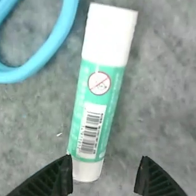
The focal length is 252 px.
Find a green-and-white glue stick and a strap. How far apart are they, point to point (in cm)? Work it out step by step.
Green-and-white glue stick: at (100, 85), depth ≈ 11.0 cm
Strap: at (16, 75), depth ≈ 12.1 cm
Gap across the image ≈ 4.1 cm
Depth gap = 12.1 - 11.0 = 1.1 cm
Distance = √(gap across the image² + depth gap²) = √(4.1² + 1.1²) = 4.2 cm
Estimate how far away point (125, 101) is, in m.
0.13
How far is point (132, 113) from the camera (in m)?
0.13
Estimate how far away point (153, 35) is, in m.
0.12
